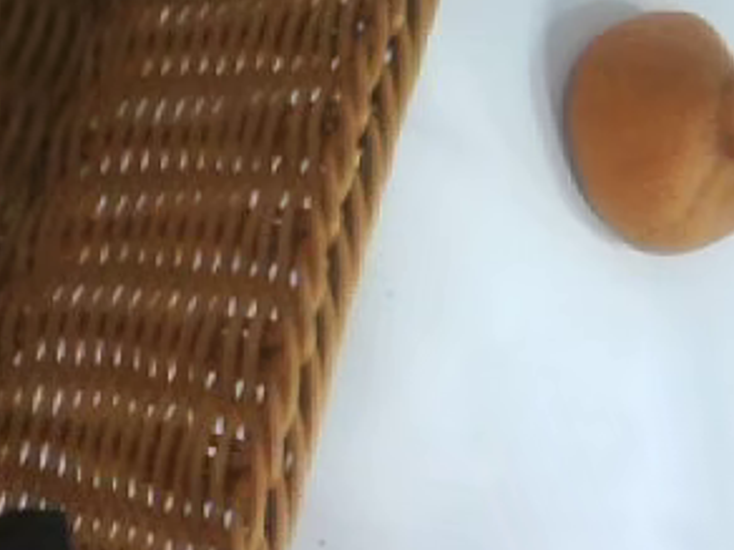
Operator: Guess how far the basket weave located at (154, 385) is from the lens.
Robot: approx. 257 millimeters
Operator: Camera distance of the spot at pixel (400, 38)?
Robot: approx. 251 millimeters
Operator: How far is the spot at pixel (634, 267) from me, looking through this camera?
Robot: approx. 468 millimeters
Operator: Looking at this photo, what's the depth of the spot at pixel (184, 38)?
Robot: approx. 288 millimeters
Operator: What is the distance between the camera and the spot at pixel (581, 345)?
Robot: approx. 448 millimeters
